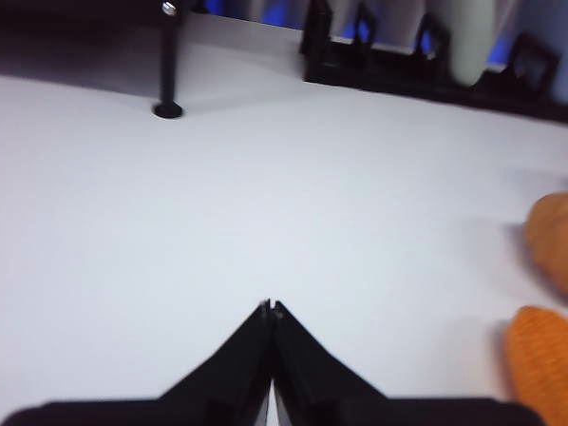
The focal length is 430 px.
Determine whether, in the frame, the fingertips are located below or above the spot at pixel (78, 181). below
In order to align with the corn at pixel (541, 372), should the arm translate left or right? right
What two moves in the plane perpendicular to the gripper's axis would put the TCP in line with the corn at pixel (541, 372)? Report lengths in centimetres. 13.2 right, then 6.8 down
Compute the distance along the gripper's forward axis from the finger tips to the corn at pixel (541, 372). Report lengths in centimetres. 5.8
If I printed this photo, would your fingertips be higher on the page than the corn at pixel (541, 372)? yes
